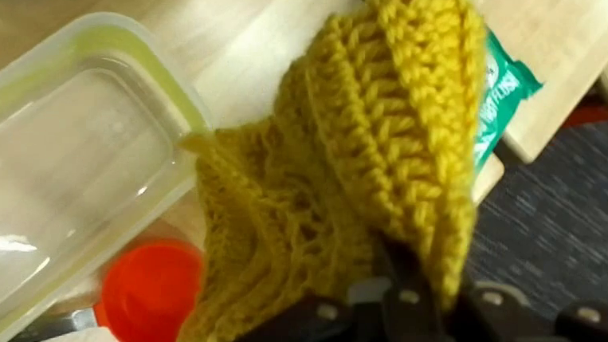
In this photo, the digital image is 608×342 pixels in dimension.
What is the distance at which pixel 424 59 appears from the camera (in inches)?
6.09

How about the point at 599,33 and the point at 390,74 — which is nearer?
the point at 390,74

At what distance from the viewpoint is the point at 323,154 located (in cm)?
16.6

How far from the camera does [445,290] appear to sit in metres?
0.134

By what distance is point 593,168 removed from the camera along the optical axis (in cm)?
167.3

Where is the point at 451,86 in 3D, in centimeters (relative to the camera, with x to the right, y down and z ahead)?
(3.9, -2.2, 15.6)

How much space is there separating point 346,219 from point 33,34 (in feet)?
1.016

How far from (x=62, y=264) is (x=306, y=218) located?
0.879 feet

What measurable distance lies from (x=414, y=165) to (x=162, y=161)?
0.944 ft

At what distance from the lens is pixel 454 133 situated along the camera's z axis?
0.150 m

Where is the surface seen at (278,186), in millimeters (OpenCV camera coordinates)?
(-8, 5, 184)

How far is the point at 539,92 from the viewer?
50.5 cm

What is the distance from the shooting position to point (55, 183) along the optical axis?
0.383 metres

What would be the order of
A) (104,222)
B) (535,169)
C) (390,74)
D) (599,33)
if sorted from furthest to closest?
(535,169) > (599,33) > (104,222) > (390,74)

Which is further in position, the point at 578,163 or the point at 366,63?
the point at 578,163

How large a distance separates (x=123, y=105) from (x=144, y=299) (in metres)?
0.130

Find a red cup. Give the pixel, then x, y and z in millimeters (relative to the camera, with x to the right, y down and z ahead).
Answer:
[152,298], at (-95, 81, 366)

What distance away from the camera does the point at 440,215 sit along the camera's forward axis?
14.1cm
